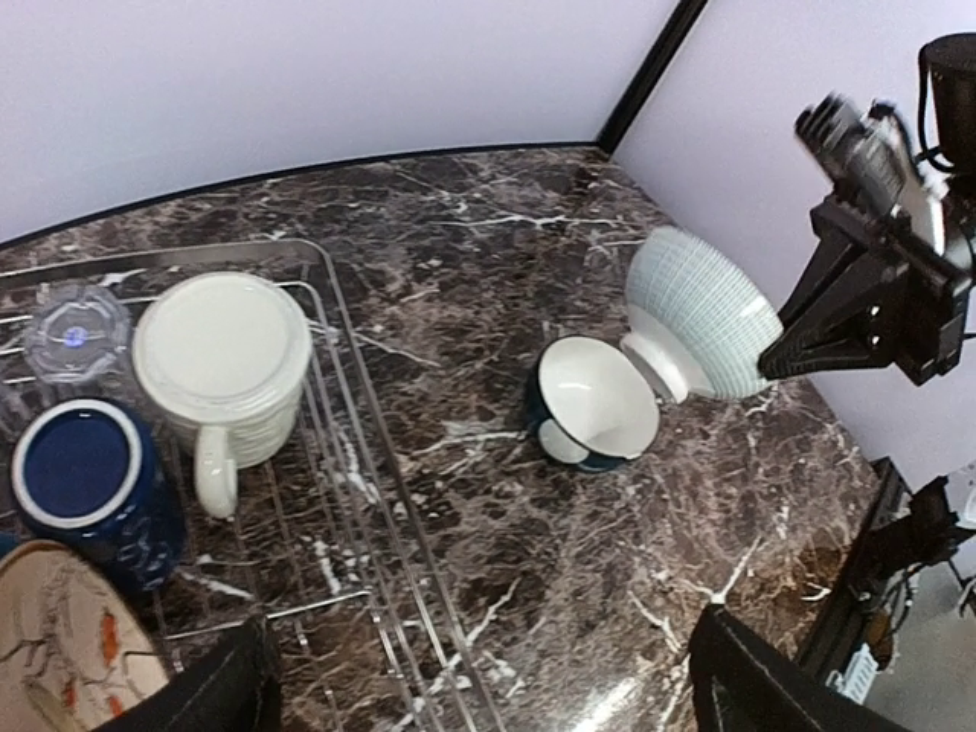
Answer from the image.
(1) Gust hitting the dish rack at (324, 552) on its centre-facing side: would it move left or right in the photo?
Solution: Left
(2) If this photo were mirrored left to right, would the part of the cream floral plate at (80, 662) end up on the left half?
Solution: No
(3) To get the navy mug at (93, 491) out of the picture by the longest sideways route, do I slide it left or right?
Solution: Right
